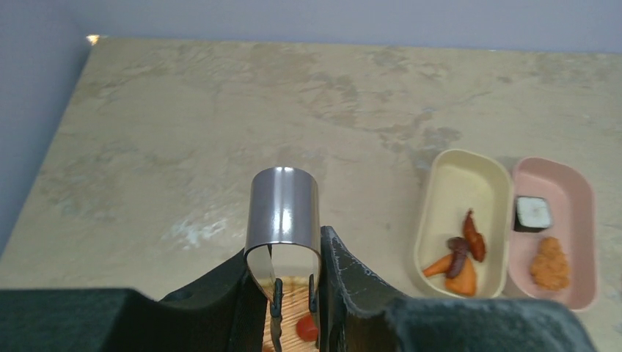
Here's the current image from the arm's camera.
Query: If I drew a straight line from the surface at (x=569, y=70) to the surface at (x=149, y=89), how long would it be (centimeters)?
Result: 70.9 cm
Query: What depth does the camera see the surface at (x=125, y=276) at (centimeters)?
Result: 37.2 cm
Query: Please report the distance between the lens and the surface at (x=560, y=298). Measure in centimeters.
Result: 36.7 cm
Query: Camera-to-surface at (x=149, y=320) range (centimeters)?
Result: 3.8 cm
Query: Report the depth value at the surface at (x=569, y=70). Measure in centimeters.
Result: 54.4 cm
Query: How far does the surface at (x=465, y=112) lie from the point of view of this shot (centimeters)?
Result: 49.6 cm
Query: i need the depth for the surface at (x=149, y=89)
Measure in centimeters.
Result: 49.3 cm
